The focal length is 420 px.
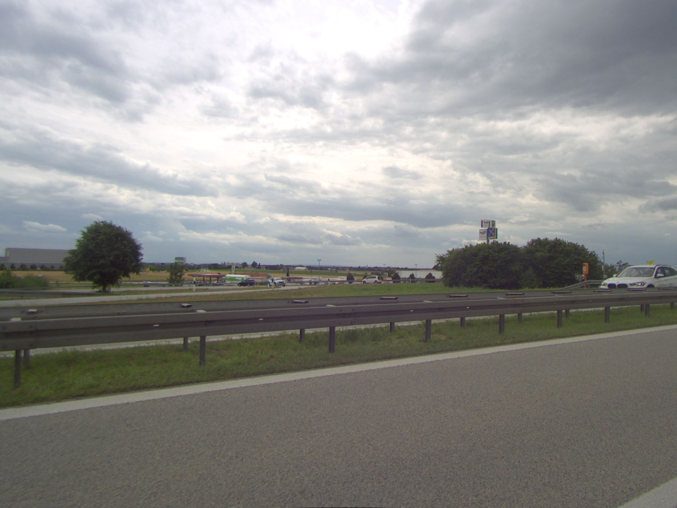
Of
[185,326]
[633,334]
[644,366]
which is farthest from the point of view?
[633,334]

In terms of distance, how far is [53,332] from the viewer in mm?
4662

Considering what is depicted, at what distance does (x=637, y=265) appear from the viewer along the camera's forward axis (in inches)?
2642

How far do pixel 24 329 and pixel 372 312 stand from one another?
4.48 meters

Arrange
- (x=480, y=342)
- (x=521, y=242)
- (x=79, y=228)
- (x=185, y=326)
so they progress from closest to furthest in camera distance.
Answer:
(x=185, y=326), (x=480, y=342), (x=79, y=228), (x=521, y=242)

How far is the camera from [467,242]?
49941 mm

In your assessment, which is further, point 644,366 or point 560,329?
point 560,329

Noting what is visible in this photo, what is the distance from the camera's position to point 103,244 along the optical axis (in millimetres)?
43435

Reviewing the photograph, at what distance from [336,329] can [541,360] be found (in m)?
3.77

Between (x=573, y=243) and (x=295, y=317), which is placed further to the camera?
(x=573, y=243)

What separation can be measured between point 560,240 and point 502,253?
8698 millimetres

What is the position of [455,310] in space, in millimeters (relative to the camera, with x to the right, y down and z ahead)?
(2141, 994, 7556)

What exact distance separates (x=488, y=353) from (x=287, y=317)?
315cm

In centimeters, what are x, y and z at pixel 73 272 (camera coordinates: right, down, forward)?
(-2698, 187, 4321)

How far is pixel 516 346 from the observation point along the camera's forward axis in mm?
6985

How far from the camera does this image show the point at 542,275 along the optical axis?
4727cm

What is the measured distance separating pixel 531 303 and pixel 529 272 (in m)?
41.4

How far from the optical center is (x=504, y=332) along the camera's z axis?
805 centimetres

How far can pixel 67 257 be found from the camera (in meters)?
43.1

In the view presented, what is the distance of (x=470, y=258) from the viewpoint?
165 ft

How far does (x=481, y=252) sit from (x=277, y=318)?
45799 millimetres

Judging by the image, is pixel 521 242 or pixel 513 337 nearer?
pixel 513 337

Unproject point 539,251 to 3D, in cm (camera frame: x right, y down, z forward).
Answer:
(2239, -25, 4577)
